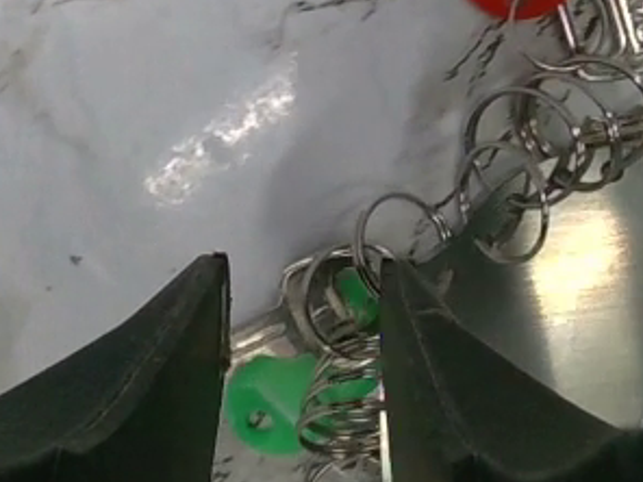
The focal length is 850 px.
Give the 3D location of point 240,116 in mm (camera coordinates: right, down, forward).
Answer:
(-16, -25, 165)

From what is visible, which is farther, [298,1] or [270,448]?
[270,448]

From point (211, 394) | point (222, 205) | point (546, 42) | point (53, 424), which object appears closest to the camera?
point (53, 424)

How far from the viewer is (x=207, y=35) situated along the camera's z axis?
16.1 cm

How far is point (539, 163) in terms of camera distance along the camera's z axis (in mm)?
160

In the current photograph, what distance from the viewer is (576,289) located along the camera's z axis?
16.8 centimetres

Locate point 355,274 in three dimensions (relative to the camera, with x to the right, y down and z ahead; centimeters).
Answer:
(0.7, 0.7, 17.2)

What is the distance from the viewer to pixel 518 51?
0.153 m

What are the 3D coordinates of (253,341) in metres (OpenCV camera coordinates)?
(-0.014, 0.021, 0.182)

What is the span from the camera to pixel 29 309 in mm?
187

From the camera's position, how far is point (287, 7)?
0.157 metres

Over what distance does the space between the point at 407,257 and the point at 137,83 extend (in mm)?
63

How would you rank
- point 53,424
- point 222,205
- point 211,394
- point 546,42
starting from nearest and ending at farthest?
point 53,424, point 211,394, point 546,42, point 222,205

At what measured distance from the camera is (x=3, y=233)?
18.2 centimetres

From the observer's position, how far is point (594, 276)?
16.6 cm

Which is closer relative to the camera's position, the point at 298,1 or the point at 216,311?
the point at 216,311

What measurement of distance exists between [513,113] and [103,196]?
84 millimetres

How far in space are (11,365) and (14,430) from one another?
4.90 inches

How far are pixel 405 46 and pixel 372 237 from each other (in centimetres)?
3.8

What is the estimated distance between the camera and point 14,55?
6.59 inches

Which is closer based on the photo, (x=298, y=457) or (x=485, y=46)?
(x=485, y=46)

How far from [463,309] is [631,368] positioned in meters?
0.036
